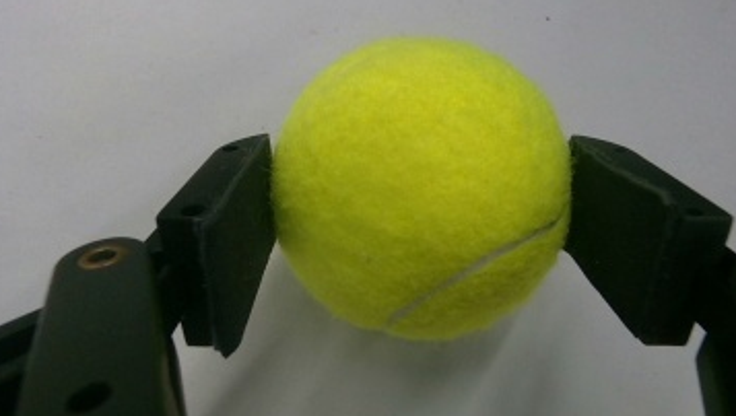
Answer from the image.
1. Range to the ball at 421,180, in millimetres?
80mm
2. How far do you reckon the ball at 421,180 is from the point at 341,365, in millimetres?
62mm
3. What is the direct line distance between the point at 170,157 and the point at 621,281, in millimetres?
126mm
